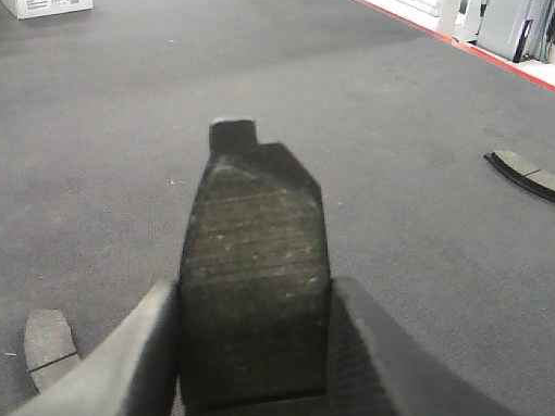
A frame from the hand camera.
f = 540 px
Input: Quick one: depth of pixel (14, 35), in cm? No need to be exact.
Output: Pixel (14, 35) sits about 87 cm away.
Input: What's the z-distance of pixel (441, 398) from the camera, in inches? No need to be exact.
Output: Looks like 3 in.
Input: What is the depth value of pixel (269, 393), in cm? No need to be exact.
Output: About 12 cm.
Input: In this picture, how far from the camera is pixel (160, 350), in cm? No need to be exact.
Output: 10 cm or so.
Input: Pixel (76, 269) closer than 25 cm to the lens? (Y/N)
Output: N.
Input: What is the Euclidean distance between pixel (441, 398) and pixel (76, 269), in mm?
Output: Best guess: 431 mm.
